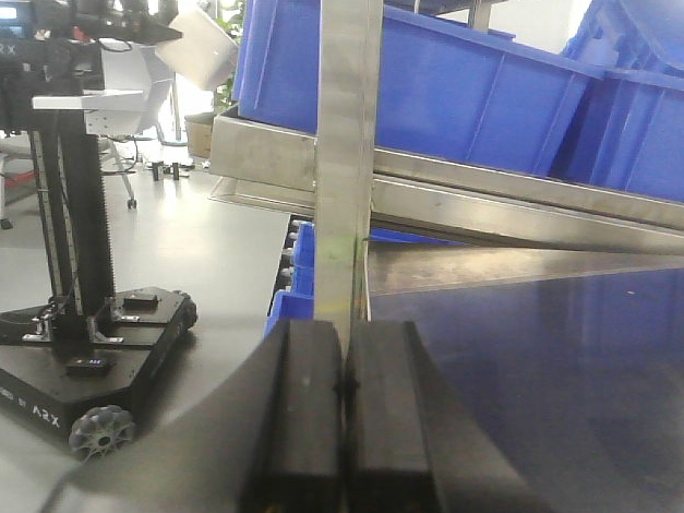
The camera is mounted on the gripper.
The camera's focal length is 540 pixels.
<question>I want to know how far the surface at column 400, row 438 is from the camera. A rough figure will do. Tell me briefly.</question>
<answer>Maybe 8 cm.</answer>
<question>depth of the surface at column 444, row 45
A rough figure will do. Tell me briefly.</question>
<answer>Looks like 66 cm.</answer>
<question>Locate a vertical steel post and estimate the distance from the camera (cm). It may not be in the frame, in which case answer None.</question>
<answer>column 347, row 157, 57 cm</answer>
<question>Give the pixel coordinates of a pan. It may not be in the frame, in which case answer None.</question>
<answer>None</answer>
